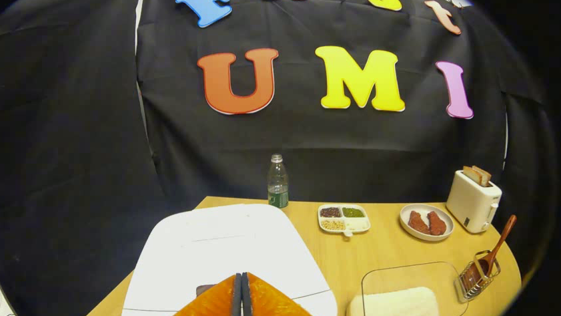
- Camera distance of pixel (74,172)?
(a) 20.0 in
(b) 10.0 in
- a
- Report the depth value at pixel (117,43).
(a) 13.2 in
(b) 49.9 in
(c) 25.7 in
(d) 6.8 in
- c
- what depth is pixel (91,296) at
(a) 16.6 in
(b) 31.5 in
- a
